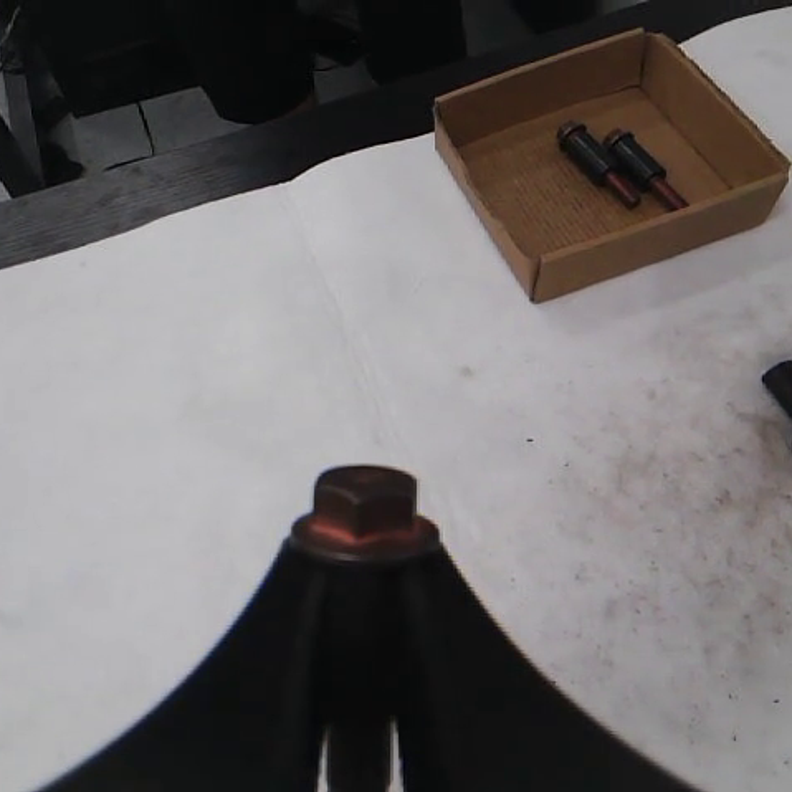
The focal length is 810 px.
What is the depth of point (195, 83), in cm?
176.1
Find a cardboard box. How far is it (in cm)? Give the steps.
Pixel: (660, 227)
Endpoints: (472, 206), (740, 111)
Apparent span = sqrt((740 - 472)^2 + (206 - 111)^2) = 284 px
Actual span ≈ 16.8 cm
Distance = focal length * actual span / apparent span = 810 * 16.8 / 284 = 47.9 cm
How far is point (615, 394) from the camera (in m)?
0.437
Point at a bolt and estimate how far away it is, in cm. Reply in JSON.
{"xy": [362, 501], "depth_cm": 10.8}
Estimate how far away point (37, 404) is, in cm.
47.6
